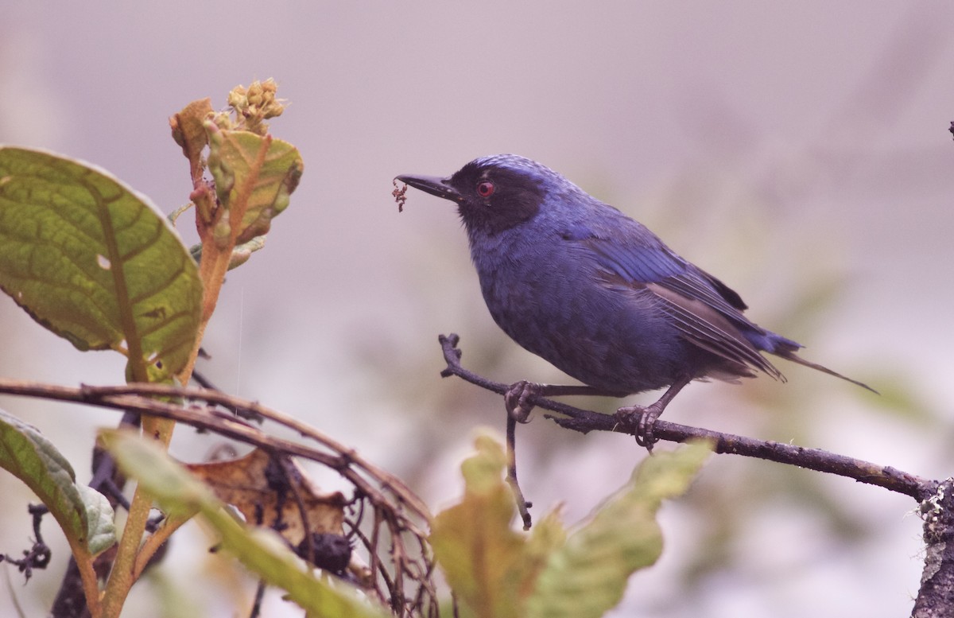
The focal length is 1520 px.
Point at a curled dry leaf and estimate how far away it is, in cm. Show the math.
Position in the image: (273, 494)
Edge pixels: (191, 464), (343, 525)
Apparent span = √((343 − 191)² + (525 − 464)²) = 164 px
Real span ≈ 3.9 cm
Depth = focal length × real span / apparent span = 1520 × 3.9 / 164 = 36.1 cm
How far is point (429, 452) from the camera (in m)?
0.56
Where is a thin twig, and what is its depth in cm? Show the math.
Position in the image: (716, 437)
Edge pixels: (442, 372), (934, 490)
Apparent span = √((934 − 442)² + (490 − 372)²) = 506 px
Real span ≈ 13.4 cm
Depth = focal length × real span / apparent span = 1520 × 13.4 / 506 = 40.3 cm
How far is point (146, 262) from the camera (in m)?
0.35
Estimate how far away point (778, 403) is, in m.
0.61
